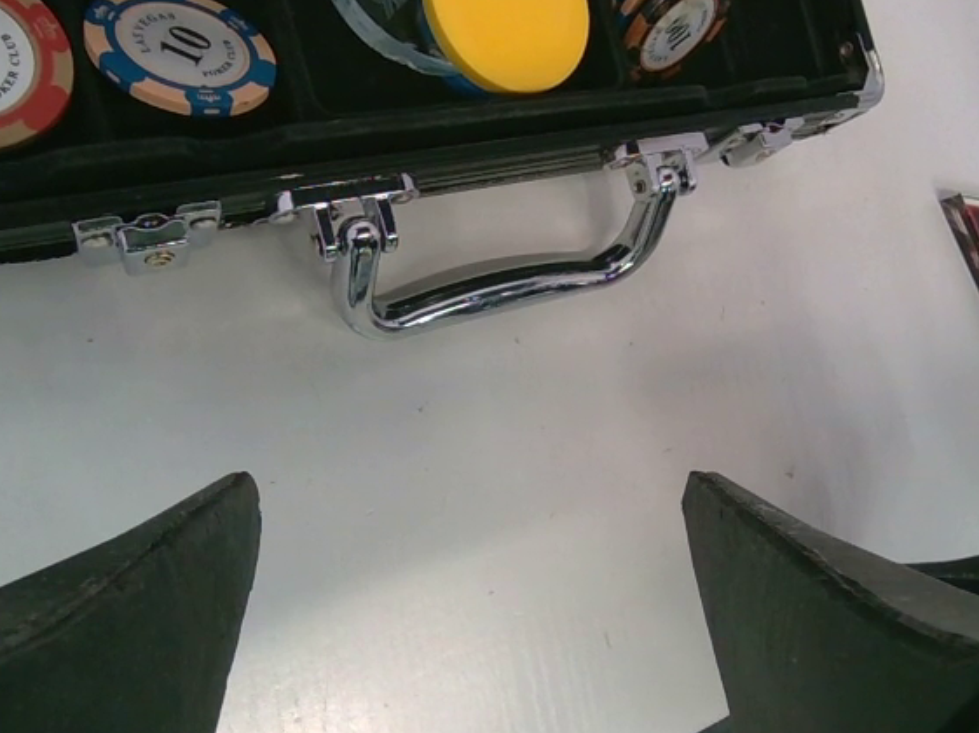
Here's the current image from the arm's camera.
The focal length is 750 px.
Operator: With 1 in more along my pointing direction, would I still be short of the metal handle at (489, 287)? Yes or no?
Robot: Yes
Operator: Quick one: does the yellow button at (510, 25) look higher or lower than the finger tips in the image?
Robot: Higher
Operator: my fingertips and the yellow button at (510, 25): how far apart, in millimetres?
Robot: 130 mm
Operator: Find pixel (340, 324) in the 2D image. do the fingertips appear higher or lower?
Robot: Lower
